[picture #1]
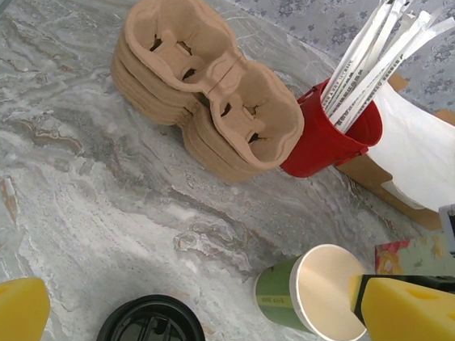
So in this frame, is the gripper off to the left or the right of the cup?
Left

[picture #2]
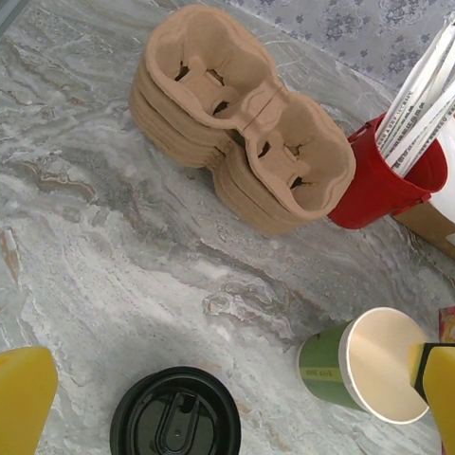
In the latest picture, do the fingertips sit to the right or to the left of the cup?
Left

